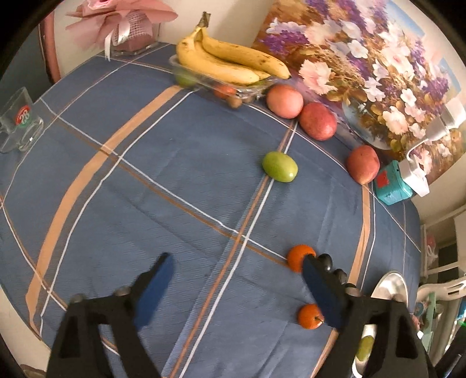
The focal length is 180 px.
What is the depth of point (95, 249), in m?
0.155
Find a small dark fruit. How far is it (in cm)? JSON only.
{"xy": [327, 260], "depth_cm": 21.1}
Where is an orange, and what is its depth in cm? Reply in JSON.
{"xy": [295, 257], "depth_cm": 19.9}
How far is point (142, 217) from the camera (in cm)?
18.5
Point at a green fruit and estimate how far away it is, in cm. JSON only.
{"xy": [279, 166], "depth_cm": 22.9}
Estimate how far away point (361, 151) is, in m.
0.273
